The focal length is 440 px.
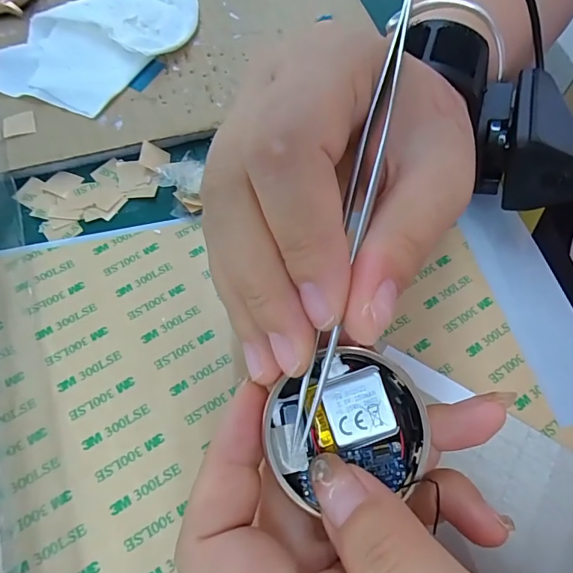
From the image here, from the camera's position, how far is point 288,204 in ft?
0.319

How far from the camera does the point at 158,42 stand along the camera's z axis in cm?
24.6

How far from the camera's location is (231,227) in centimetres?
10.7

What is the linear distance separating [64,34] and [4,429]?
20.7 centimetres

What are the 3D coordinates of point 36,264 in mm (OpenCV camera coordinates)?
(-113, -10, 204)

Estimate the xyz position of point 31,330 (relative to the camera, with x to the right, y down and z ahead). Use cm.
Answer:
(-10.7, 1.9, 19.1)

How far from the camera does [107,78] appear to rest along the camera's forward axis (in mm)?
243

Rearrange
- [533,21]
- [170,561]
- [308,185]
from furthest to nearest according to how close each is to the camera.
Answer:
[533,21], [170,561], [308,185]

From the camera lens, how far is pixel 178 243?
20.8 centimetres

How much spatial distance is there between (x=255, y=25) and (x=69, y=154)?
0.133 m

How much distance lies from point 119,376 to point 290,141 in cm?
12.9

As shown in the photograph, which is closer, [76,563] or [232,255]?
[232,255]

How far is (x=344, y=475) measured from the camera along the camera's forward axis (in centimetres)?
10.7

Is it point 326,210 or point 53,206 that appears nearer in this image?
point 326,210

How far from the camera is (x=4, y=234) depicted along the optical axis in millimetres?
210

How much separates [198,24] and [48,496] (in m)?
0.249

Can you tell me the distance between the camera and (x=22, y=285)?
200 mm

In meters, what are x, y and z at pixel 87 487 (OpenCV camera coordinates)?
(-0.071, 0.072, 0.162)

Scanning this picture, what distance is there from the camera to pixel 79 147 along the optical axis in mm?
227

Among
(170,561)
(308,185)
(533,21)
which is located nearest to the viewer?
(308,185)

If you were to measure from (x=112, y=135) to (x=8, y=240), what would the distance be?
0.071m

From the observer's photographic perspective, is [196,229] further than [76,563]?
Yes

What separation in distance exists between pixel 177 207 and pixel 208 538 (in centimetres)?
15.3
